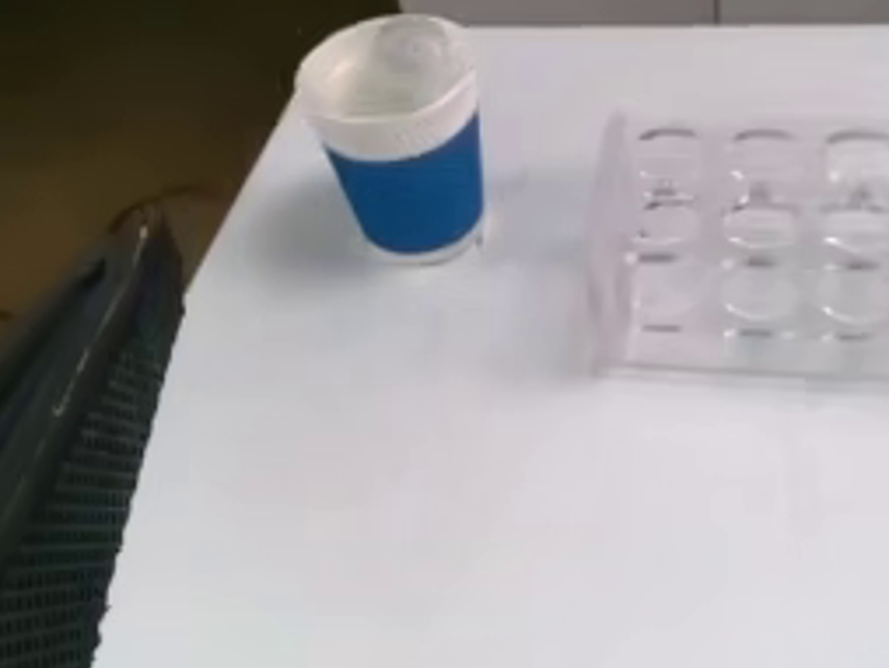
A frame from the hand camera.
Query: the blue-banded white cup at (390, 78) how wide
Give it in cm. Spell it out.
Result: six centimetres
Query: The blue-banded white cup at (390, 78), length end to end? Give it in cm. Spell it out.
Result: eleven centimetres
